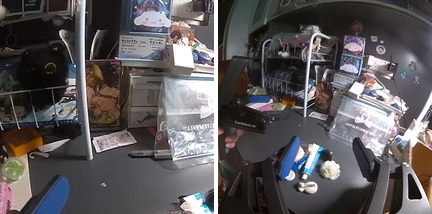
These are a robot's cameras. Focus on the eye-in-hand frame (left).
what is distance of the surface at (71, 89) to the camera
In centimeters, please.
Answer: 31.9
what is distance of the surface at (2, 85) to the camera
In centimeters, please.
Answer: 29.5
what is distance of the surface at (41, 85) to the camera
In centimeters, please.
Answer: 27.4
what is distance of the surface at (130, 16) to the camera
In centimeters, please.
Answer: 32.0
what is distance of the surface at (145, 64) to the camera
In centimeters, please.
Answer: 35.5
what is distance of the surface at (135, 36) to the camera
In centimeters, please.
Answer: 33.9
